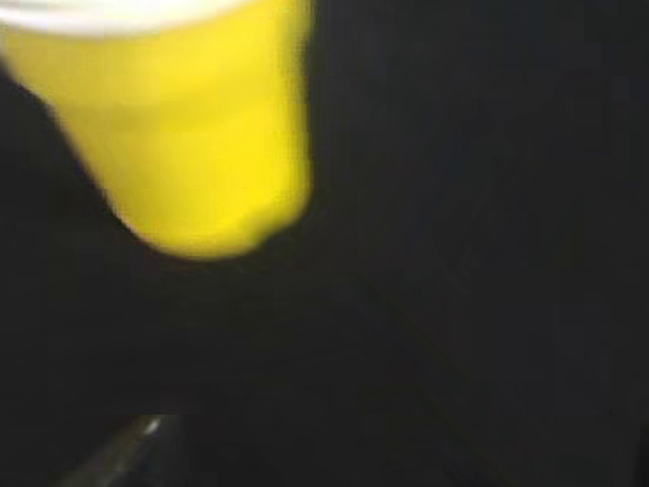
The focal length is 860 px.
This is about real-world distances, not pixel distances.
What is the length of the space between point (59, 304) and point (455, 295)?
9.0 cm

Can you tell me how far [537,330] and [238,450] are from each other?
0.219ft

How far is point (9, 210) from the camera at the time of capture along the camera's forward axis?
22.2 cm

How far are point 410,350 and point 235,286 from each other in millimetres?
44

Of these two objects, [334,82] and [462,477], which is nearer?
[462,477]

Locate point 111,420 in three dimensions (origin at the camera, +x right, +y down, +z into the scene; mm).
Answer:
(-44, 37, 184)

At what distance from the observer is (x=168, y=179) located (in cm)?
19.0

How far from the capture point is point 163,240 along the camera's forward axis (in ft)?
0.685

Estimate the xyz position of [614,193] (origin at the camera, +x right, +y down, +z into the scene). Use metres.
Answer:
(0.069, -0.012, 0.202)

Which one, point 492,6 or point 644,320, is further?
point 492,6

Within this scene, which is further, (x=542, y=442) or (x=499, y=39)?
(x=499, y=39)

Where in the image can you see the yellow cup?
(177, 97)

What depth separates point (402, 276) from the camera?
19.6 centimetres

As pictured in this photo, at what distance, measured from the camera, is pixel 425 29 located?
0.245 m

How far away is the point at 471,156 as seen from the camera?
0.704 feet

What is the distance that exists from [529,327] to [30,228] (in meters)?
0.122

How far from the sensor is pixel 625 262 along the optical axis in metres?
0.190

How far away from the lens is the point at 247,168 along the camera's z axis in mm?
196
